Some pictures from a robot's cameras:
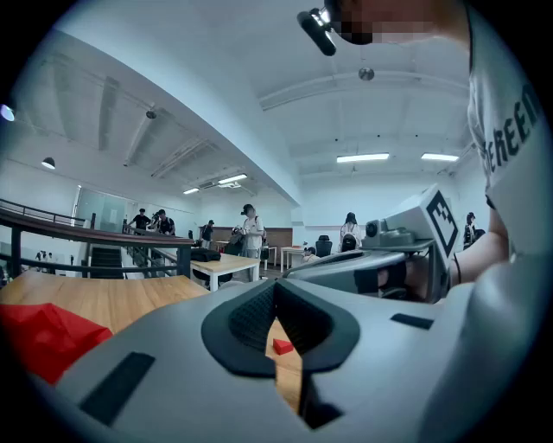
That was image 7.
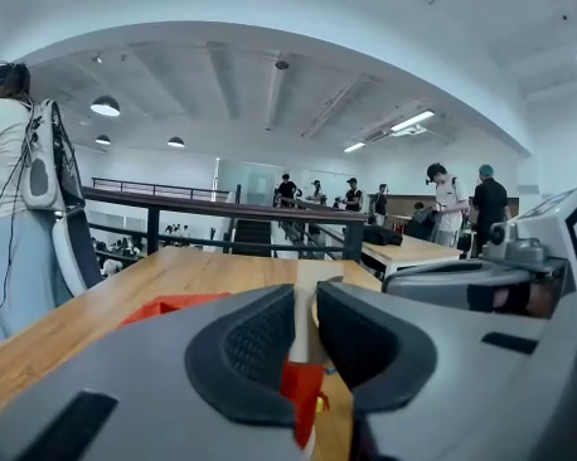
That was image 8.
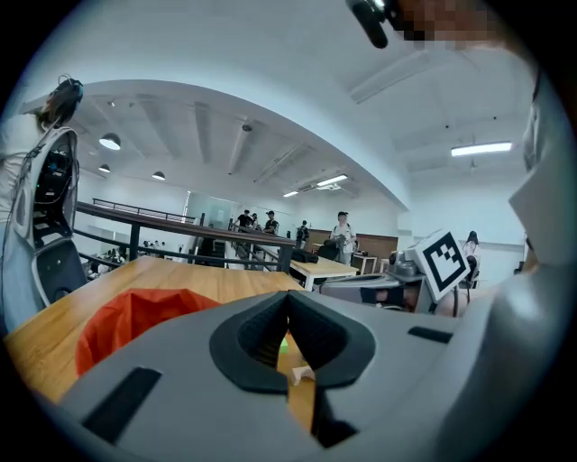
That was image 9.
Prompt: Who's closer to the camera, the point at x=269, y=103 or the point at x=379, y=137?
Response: point at x=269, y=103

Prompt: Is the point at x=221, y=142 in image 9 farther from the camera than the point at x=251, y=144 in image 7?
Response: Yes.

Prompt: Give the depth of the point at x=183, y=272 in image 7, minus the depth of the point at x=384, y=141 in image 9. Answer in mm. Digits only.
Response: -1159

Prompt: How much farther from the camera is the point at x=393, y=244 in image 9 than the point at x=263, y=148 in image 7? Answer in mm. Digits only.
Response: 1171

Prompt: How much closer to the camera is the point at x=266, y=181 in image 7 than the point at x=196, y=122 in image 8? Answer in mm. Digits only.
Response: 2019

